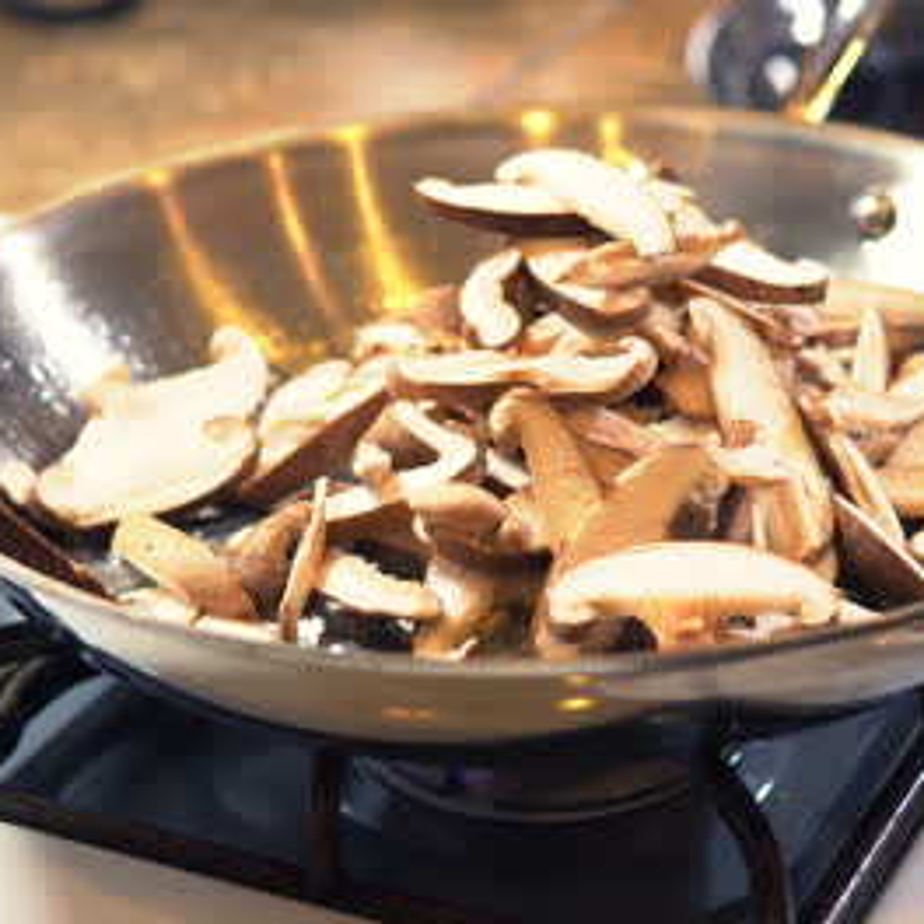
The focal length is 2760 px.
Prompt: Which has more distance from the camera: the stove burner at x=537, y=785 or the spot at pixel x=586, y=127?
Response: The spot at pixel x=586, y=127

Prompt: Verify: the spot at pixel x=397, y=218 has smaller depth from the camera than the spot at pixel x=684, y=404.
Response: No

Prompt: What distance is there between the pile of sliced mushrooms at x=579, y=446 and the stove burner at x=537, y=785, in cm?
Response: 7.1 cm

Prompt: Tell me the distance from the camera to the mushroom cap slice at x=687, y=589. (Unit: cm)
Response: 53.0 cm

Prompt: The pile of sliced mushrooms at x=579, y=446 — depth, in cm?
Response: 57.9 cm

Prompt: How far is the spot at pixel x=467, y=439 from me, looking through this camera, in cm?
Response: 59.9 cm

